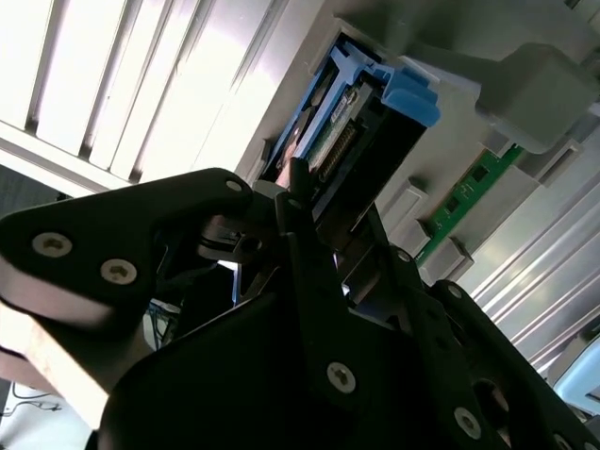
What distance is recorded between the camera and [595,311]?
1.198 feet

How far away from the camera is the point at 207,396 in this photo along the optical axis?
0.061 metres

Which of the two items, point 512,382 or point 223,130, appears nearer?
point 512,382

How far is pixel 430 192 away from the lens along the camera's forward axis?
0.961 feet

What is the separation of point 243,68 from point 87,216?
8.09 inches

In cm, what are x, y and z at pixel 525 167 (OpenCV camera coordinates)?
(16.6, -4.2, 27.2)

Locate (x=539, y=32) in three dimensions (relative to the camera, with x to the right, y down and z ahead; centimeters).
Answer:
(15.3, -12.3, 23.6)

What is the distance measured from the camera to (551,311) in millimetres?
366

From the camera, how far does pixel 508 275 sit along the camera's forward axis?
34.4 centimetres

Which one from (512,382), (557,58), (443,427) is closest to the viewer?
(443,427)

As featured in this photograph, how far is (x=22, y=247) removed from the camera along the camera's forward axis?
0.210 feet

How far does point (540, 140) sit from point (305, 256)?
99mm

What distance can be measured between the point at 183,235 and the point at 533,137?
0.401 ft

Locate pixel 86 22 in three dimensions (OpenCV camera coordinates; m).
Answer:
(-0.138, -0.132, 0.238)

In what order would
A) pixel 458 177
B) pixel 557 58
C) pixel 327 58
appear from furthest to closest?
pixel 458 177, pixel 327 58, pixel 557 58

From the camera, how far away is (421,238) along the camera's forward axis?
0.292 metres

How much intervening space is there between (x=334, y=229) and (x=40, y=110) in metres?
0.257

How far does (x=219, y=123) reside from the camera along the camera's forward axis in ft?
0.893

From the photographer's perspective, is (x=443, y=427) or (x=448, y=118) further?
(x=448, y=118)

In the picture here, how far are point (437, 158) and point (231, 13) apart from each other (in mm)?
175

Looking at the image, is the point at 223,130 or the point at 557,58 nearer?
the point at 557,58

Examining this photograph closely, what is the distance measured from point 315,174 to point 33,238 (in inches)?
3.59

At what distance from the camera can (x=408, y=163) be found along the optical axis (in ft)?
0.919
